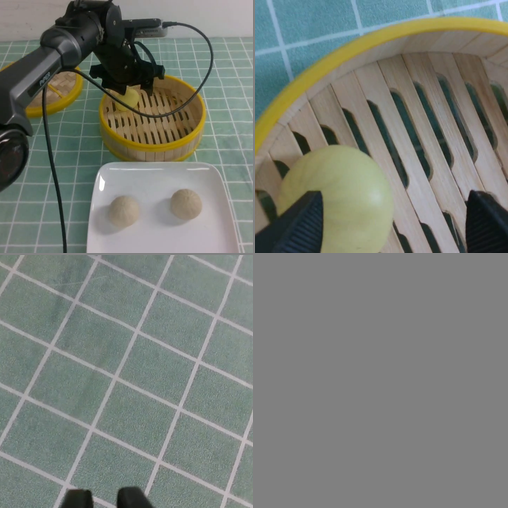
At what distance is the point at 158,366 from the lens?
0.336m

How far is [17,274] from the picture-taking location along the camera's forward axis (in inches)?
13.20

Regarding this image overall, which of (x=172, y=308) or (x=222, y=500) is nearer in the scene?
(x=222, y=500)

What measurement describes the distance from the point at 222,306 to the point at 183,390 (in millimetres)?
78

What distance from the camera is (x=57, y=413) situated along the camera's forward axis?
0.306 metres

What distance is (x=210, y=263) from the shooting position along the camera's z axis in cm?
38.0

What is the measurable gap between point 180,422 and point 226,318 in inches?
3.66

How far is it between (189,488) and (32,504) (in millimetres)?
102

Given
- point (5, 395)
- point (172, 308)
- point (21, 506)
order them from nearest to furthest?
point (21, 506) → point (5, 395) → point (172, 308)

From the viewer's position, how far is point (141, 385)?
328mm

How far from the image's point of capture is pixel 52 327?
327 millimetres

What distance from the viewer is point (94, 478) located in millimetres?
297

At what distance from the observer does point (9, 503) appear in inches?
10.97

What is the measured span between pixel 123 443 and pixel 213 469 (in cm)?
6.3

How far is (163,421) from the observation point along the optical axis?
0.322 m

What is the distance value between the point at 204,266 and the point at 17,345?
0.526 ft

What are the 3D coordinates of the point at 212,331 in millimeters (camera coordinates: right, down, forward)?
(63, -37, 357)

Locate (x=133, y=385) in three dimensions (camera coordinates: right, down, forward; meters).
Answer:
(0.005, 0.003, 0.327)

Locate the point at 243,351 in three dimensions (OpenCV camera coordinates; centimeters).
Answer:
(8.6, -2.2, 35.7)

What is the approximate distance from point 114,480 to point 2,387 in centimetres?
9.5

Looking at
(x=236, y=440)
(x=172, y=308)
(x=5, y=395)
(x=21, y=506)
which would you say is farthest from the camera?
(x=172, y=308)

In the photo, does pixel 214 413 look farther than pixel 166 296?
No

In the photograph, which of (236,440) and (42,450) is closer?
(42,450)
